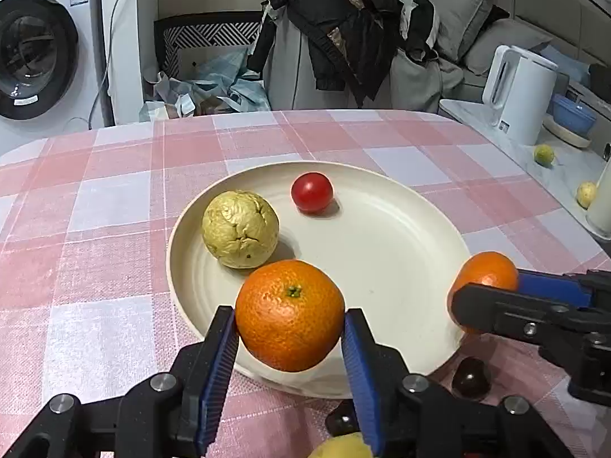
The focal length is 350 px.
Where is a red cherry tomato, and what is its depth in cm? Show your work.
Position in the image: (312, 192)
Endpoints: (303, 174), (322, 214)
Apparent size = √((322 − 303)² + (214 − 174)²) = 44 px
Real size ≈ 3.3 cm
Distance = focal length × real size ÷ apparent size = 350 × 3.3 ÷ 44 = 26.2 cm
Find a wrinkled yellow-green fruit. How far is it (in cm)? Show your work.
Position in the image: (241, 236)
Endpoints: (233, 269), (246, 190)
Apparent size = √((246 − 233)² + (269 − 190)²) = 80 px
Real size ≈ 4.7 cm
Distance = focal length × real size ÷ apparent size = 350 × 4.7 ÷ 80 = 20.6 cm
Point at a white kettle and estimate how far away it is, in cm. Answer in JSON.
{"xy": [518, 93], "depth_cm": 62.2}
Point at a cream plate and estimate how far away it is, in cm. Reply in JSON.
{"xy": [417, 234], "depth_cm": 25.0}
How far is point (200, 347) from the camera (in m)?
0.10
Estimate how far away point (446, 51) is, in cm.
106.5
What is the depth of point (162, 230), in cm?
24.7
